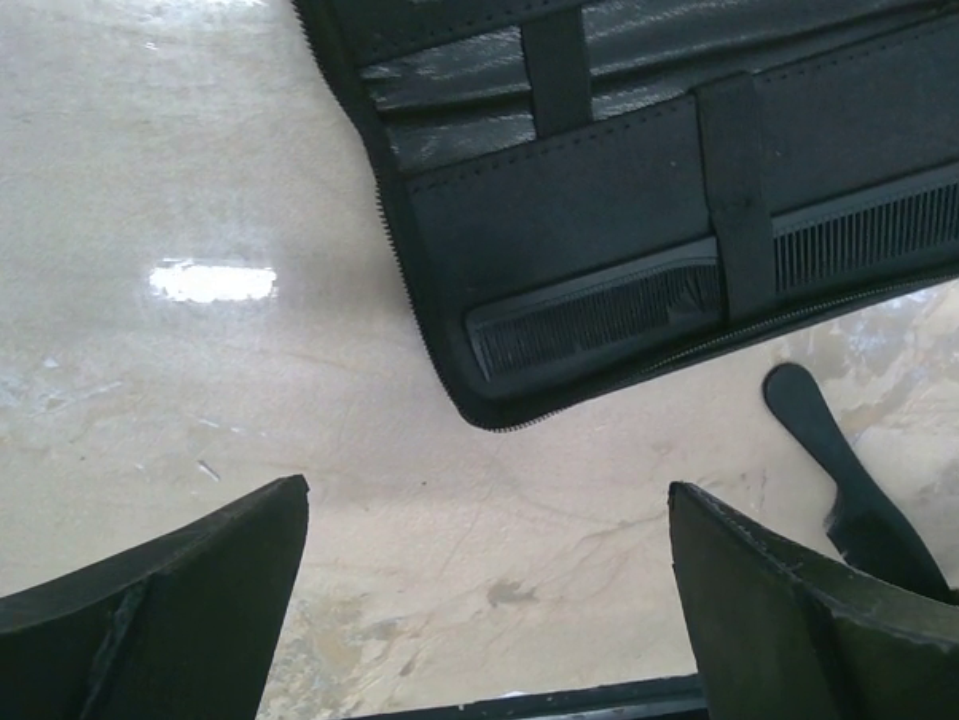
How far is the case seen at 634,190 displaced sideways from the gripper fingers? Reply in plain English.
To line the gripper up with the case seen at 634,190, it needs to move 1.8 inches to the right.
How far forward of the tool tip is the case seen at 634,190, along the tool axis? Reply in plain English.
The forward distance from the fingertips along the gripper's pointing direction to the case seen at 634,190 is 3.8 inches.
